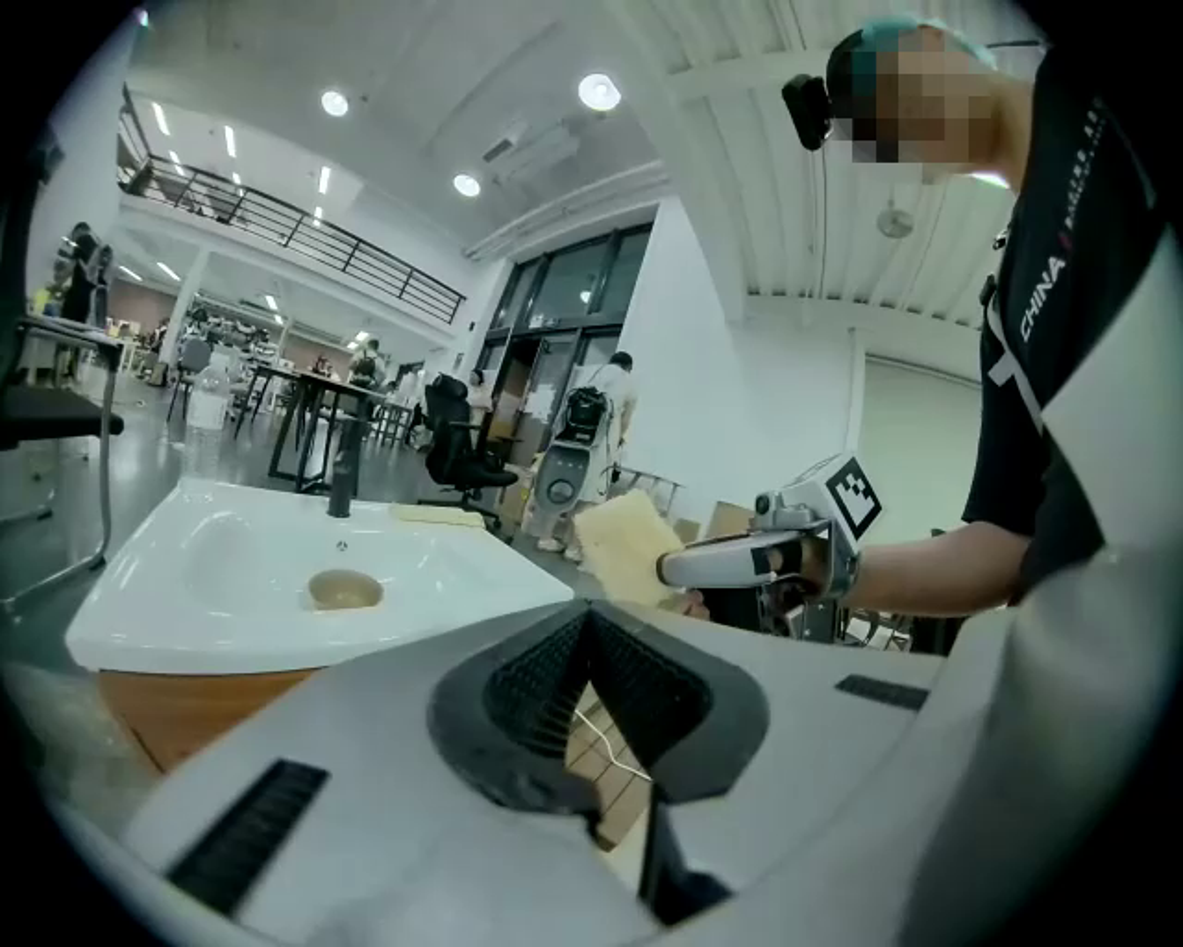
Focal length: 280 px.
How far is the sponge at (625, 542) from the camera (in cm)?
21.2
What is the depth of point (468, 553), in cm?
49.6
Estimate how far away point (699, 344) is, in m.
2.46
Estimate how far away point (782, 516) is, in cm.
19.9
